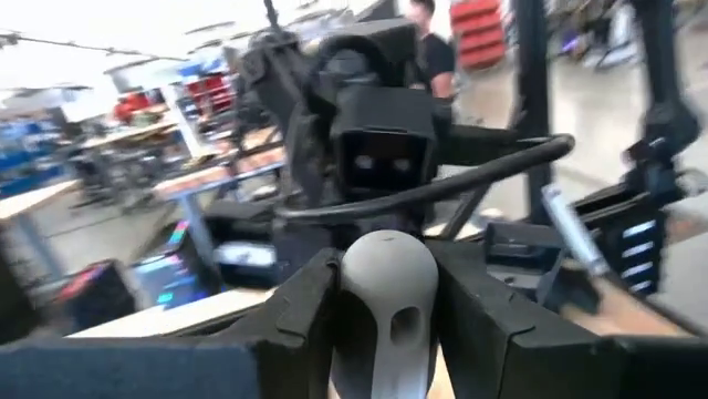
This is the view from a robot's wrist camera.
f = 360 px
The point at (409, 74) and the grey handle at pixel (382, 266) are 17.9 centimetres apart.
The real-world distance between the point at (540, 175) and the point at (264, 132) is approximately 164.0 centimetres.
Relative to the camera, the grey handle at pixel (382, 266) sits at a depth of 8.2 centimetres.
The point at (405, 357) lies at roughly 8.3 centimetres from the camera.
The distance of the point at (409, 330) from the point at (405, 357) is about 0.6 centimetres.
The additional distance from the camera to the point at (264, 132), beyond the point at (540, 175), is 138.8 centimetres.
